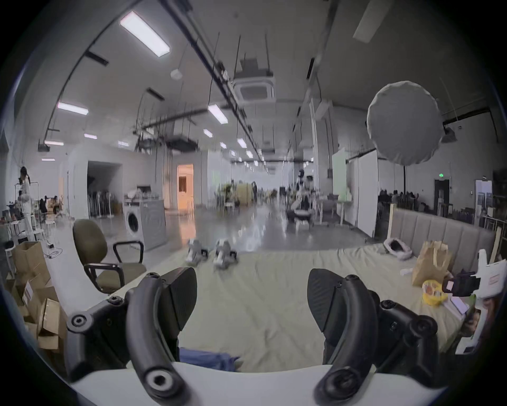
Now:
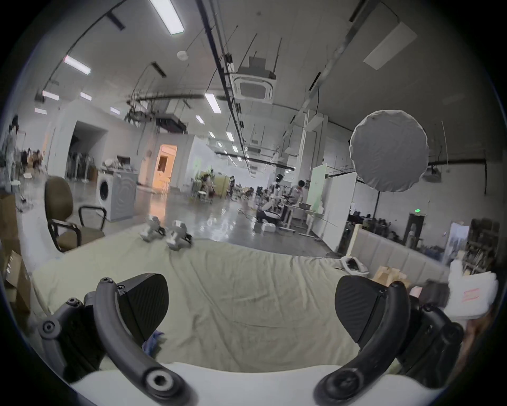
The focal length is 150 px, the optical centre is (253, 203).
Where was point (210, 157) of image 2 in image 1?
[227, 168]
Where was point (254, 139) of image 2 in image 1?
[265, 140]
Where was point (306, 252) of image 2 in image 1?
[343, 242]
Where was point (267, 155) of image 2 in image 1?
[282, 153]
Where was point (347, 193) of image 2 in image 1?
[371, 173]
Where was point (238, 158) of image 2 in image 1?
[255, 162]
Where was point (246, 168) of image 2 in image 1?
[264, 171]
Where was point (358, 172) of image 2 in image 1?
[381, 151]
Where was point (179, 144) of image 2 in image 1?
[195, 162]
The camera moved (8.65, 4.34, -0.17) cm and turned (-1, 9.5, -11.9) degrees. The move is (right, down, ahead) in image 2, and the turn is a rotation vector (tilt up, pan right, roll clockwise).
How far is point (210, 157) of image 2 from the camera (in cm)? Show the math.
In image 1: (227, 168)
Lens distortion: small
Corrected for the turn = (227, 168) rotated by (1, -9.5, 11.9) degrees = (209, 156)
Parallax in x = 209 − 210 = -1 px, too small to triangulate
Estimated depth ≈ 743.5 cm
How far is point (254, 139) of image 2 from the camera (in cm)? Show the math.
In image 1: (265, 140)
Lens distortion: small
Corrected for the turn = (265, 140) rotated by (1, -9.5, 11.9) degrees = (253, 139)
Parallax in x = 253 − 254 = -1 px, too small to triangulate
Estimated depth ≈ 768.4 cm
